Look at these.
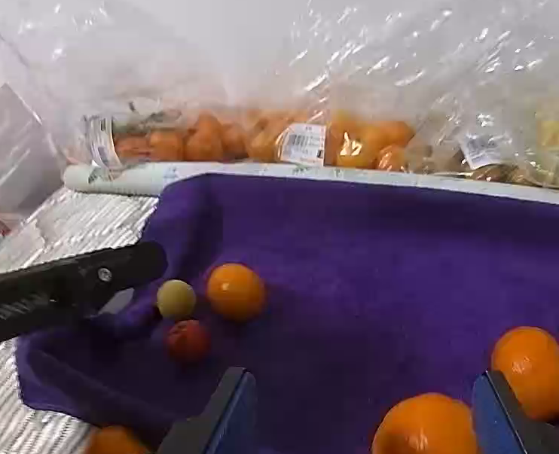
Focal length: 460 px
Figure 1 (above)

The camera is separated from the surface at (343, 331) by 24.7 centimeters.
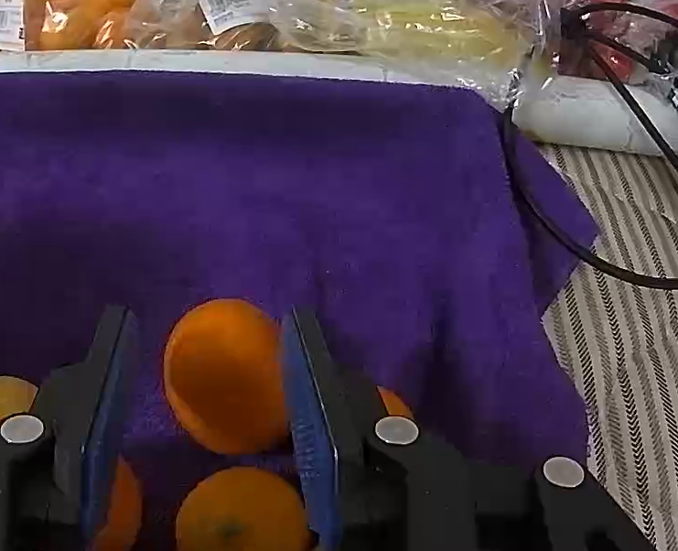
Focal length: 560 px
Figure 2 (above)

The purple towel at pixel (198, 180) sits 22.6 centimeters from the camera.
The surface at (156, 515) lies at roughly 14.3 centimeters from the camera.
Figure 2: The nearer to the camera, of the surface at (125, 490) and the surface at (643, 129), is the surface at (125, 490).
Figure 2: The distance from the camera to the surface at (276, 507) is 12.1 centimeters.
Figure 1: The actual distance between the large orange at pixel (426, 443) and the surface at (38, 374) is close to 20.8 centimeters.
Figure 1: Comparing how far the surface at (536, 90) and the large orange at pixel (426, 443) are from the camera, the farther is the surface at (536, 90).
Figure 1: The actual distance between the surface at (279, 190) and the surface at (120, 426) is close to 20.6 centimeters.
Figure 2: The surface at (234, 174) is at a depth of 22.8 centimeters.
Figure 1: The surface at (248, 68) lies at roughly 47.6 centimeters from the camera.
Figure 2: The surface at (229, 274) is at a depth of 19.8 centimeters.
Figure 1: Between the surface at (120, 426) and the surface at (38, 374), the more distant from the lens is the surface at (38, 374).
